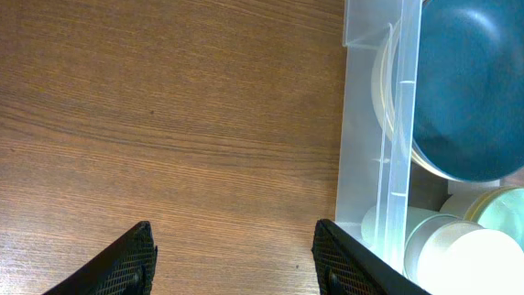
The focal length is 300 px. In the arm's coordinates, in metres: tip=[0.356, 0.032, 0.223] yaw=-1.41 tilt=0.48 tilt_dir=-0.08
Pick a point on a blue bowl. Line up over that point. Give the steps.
Blue bowl: pixel (471, 122)
Where the gripper would land: (209, 163)
Error right in the image ~ 0.299 m
Error up in the image ~ 0.051 m
Image right, in the arm's axes = (cos(yaw), sin(yaw)) = (cos(-1.41), sin(-1.41)) = (0.160, -0.987)
Image up, in the arm's axes = (-sin(yaw), cos(yaw)) = (0.987, 0.160)
Move = error right * image right + error up * image up = 0.299 * (0.160, -0.987) + 0.051 * (0.987, 0.160) = (0.098, -0.287) m
New position = tip + move = (0.356, 0.032) + (0.098, -0.287) = (0.454, -0.255) m
Distance to move = sqrt(0.098**2 + (-0.287)**2) = 0.303 m
Lined up already (within 0.02 m)? 0.303 >= 0.02, so no
